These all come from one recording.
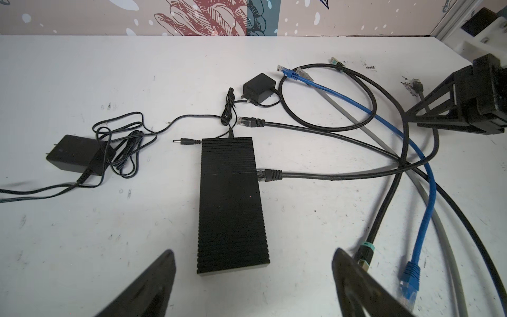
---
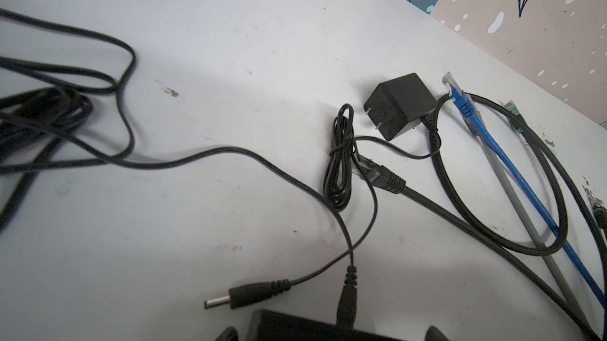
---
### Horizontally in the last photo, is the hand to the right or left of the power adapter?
Left

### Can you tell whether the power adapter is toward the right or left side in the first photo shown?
Left

